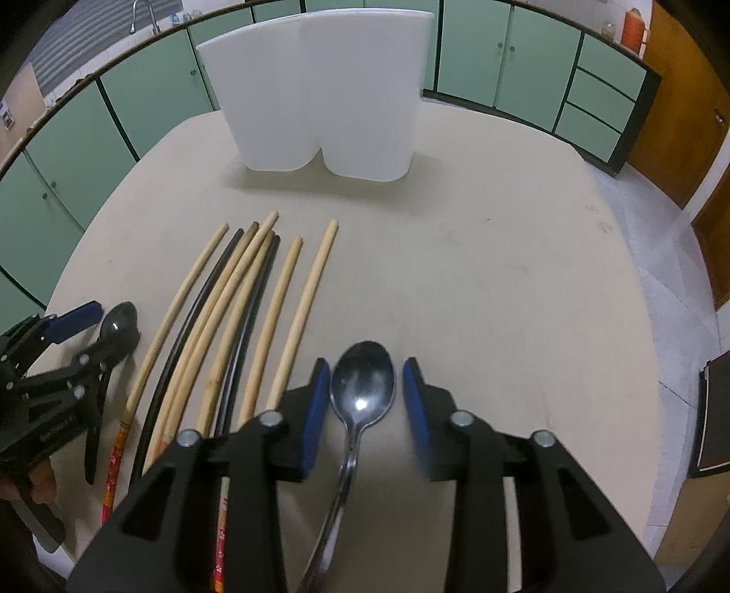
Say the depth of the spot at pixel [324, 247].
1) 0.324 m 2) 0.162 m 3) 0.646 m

2

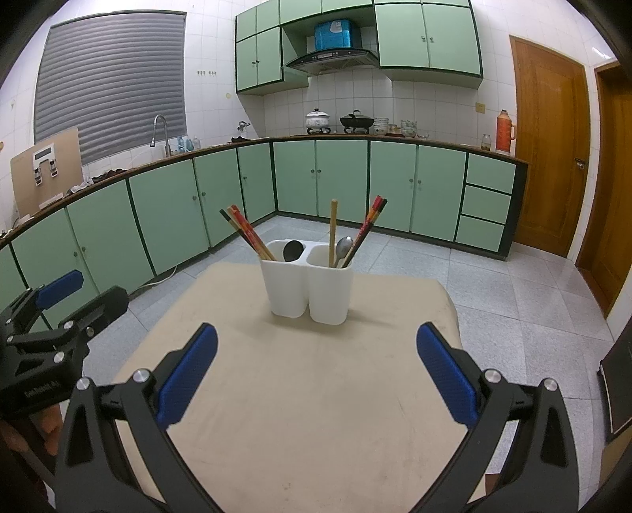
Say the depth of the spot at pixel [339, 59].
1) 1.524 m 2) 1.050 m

1

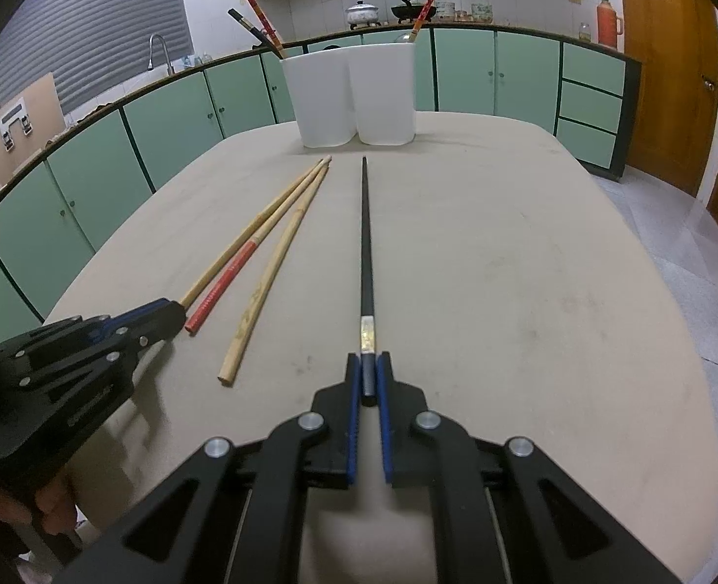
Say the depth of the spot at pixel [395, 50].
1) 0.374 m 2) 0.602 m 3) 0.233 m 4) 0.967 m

3

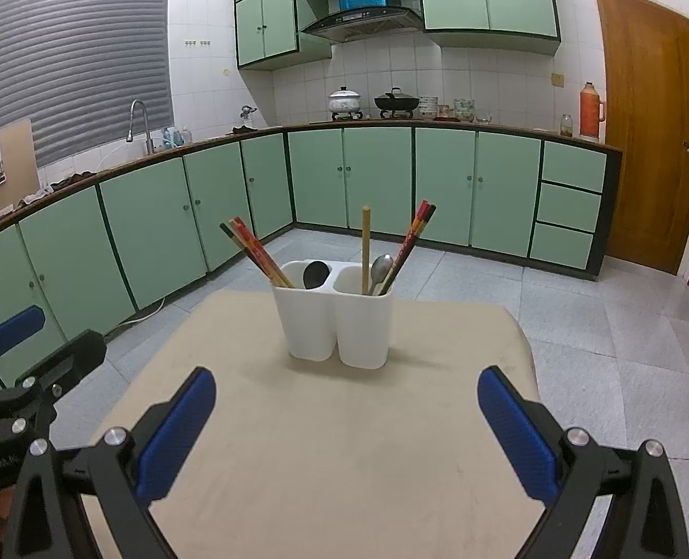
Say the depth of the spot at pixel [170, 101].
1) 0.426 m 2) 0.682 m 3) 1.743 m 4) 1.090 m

3

